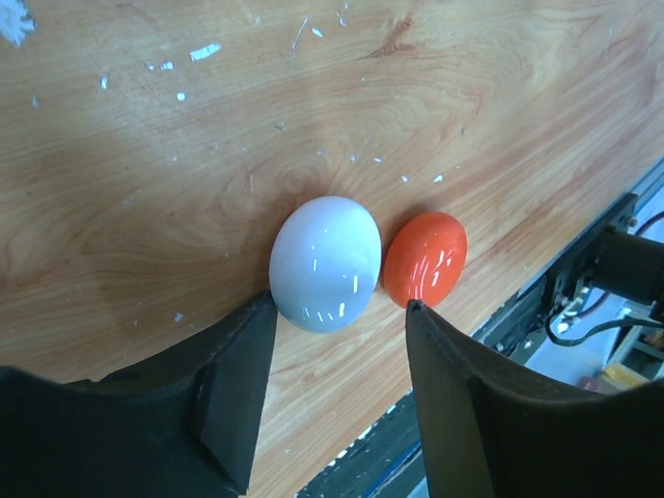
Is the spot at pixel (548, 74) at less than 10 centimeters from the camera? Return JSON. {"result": false}
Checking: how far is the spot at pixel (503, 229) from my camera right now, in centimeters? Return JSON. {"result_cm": 26.8}
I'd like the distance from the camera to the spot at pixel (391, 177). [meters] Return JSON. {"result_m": 0.174}
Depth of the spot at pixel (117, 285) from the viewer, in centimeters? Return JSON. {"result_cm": 11.3}
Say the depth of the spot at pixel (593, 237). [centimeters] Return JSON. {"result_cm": 39.9}
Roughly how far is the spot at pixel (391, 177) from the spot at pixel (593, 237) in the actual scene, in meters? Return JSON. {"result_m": 0.323}
